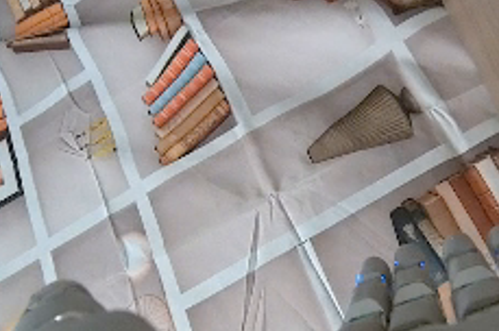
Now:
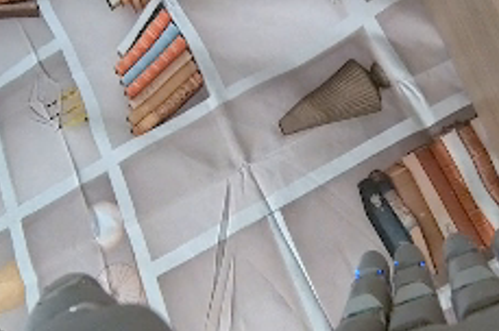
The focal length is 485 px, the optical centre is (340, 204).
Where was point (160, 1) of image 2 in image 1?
[187, 30]
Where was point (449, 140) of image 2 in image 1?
[484, 167]
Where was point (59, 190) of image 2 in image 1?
[89, 221]
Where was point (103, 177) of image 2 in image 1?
[131, 207]
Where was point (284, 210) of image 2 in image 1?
[314, 240]
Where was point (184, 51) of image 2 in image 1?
[210, 79]
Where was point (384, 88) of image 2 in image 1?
[415, 114]
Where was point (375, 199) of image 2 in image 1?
[409, 229]
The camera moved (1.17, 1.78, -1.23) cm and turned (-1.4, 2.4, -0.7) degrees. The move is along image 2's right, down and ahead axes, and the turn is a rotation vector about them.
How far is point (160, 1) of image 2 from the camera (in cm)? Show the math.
In image 1: (187, 30)
Lens distortion: small, but non-square pixels can throw off triangulation
Estimated depth ≈ 64.1 cm
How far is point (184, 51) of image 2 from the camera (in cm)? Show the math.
In image 1: (210, 79)
Lens distortion: small, but non-square pixels can throw off triangulation
Estimated depth ≈ 63.1 cm
